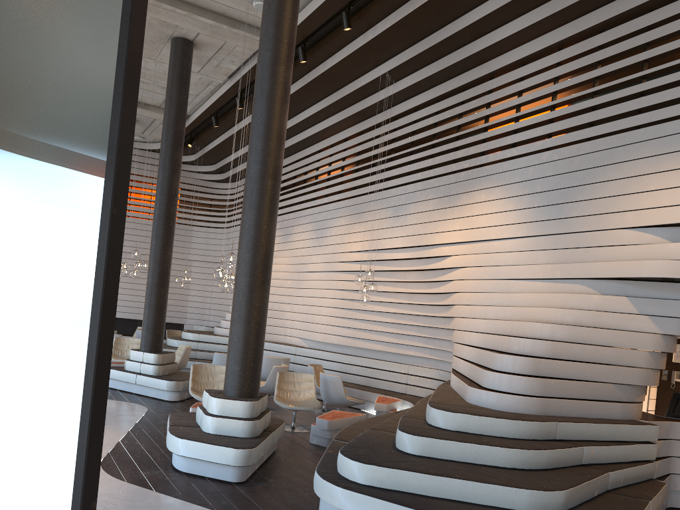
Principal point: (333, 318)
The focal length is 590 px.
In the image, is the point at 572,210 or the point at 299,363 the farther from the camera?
the point at 299,363

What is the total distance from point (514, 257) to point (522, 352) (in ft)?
6.14

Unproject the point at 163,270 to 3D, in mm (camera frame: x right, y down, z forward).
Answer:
(-2861, -803, 9842)

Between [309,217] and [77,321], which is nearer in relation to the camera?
[77,321]

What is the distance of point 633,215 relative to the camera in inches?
240

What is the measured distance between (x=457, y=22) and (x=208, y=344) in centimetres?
830

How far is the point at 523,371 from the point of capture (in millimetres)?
5729

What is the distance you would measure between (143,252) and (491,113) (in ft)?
40.6

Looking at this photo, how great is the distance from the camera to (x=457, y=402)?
5.80 metres

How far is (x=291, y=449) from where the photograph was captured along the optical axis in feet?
23.0

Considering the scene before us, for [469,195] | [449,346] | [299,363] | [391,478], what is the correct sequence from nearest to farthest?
[391,478]
[469,195]
[449,346]
[299,363]

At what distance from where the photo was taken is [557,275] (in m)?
6.81

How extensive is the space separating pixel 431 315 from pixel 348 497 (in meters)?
5.62

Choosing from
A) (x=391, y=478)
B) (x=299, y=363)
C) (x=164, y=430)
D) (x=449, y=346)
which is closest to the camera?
(x=391, y=478)

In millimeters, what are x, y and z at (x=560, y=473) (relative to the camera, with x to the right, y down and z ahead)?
(1857, 1269, 4778)

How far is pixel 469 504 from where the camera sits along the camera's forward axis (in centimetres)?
428

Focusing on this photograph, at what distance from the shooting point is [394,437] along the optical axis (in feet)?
18.2

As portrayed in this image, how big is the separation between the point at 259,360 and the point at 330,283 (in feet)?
19.2

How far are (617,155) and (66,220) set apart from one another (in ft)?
20.9

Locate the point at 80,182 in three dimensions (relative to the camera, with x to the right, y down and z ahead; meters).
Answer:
(-0.58, -0.31, 1.35)

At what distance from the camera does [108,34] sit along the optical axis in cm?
134

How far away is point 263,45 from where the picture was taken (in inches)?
235

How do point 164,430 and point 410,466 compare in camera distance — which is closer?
point 410,466
